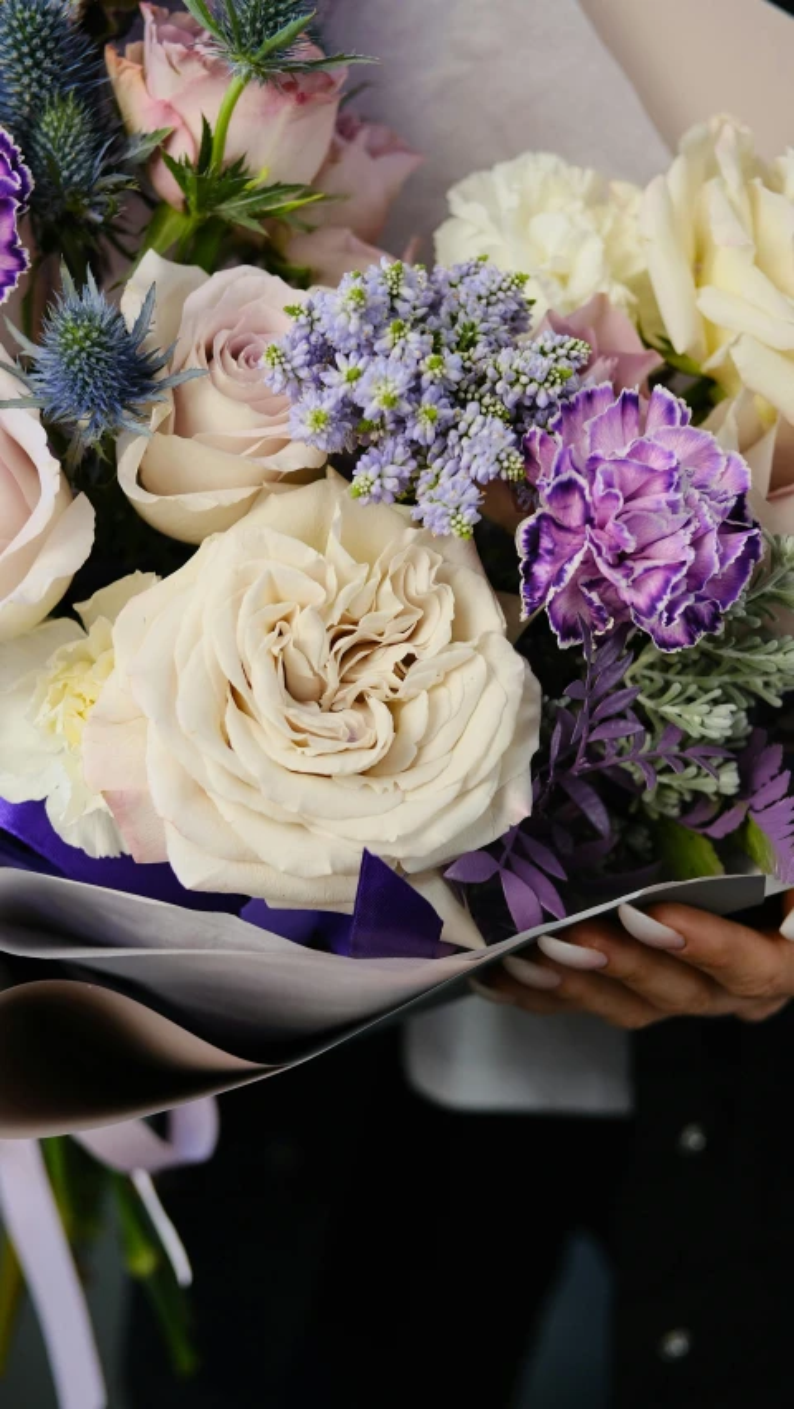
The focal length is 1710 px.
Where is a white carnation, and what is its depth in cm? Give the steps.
Pixel: (550, 230)
Endpoints: (449, 199), (644, 260)
Apparent span = √((644 − 449)² + (260 − 199)²) = 204 px
True span ≈ 5.8 cm
Distance from the camera = focal length × true span ÷ apparent span = 1710 × 5.8 ÷ 204 = 48.6 cm
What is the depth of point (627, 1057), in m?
0.646
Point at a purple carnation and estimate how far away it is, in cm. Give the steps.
Pixel: (636, 520)
Endpoints: (589, 387), (679, 649)
Apparent span = √((679 − 589)² + (649 − 387)²) = 277 px
True span ≈ 6.0 cm
Distance from the camera = focal length × true span ÷ apparent span = 1710 × 6.0 ÷ 277 = 37.0 cm
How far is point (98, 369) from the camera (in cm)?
38.7
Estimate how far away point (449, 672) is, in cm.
39.2
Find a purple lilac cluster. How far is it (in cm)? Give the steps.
Pixel: (424, 382)
Endpoints: (265, 359), (569, 396)
Apparent span = √((569 − 265)² + (396 − 359)²) = 306 px
True span ≈ 6.9 cm
Distance from the camera = focal length × true span ÷ apparent span = 1710 × 6.9 ÷ 306 = 38.6 cm
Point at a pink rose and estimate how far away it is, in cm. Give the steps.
Pixel: (214, 407)
Endpoints: (200, 539), (220, 272)
Apparent span = √((220 − 200)² + (539 − 272)²) = 268 px
True span ≈ 6.4 cm
Distance from the camera = focal length × true span ÷ apparent span = 1710 × 6.4 ÷ 268 = 40.8 cm
